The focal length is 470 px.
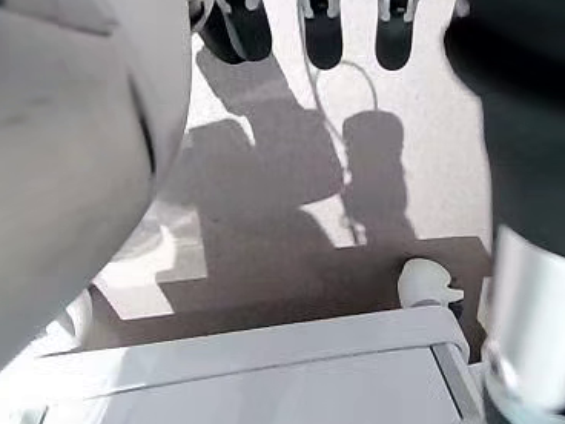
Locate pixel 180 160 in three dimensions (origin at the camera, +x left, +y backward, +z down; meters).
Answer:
(0.147, -0.713, -0.077)

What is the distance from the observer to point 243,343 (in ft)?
2.25

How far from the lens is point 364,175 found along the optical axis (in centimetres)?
71.6

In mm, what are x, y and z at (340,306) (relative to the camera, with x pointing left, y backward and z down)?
(-101, -814, 163)

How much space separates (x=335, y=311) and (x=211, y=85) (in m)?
0.43

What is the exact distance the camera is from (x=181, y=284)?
2.622 feet

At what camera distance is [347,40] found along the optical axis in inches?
25.12

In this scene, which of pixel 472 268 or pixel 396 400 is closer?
pixel 396 400

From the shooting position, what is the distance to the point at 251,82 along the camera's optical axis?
663 millimetres

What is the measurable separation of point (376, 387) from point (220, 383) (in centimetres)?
19.5

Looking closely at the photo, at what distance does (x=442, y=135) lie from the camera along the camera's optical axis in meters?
0.69

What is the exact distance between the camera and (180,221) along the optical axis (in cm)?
75.3

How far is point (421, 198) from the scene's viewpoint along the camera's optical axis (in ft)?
2.39

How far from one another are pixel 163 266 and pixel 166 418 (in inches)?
10.43

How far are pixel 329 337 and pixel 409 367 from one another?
0.406 feet

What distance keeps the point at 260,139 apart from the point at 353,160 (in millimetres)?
145

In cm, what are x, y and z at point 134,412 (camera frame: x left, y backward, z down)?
(16.8, -59.0, 23.1)

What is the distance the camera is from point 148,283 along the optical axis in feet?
2.62

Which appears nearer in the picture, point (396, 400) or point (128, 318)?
point (396, 400)

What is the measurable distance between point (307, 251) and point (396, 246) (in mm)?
149

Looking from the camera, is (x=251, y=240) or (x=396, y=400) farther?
(x=251, y=240)
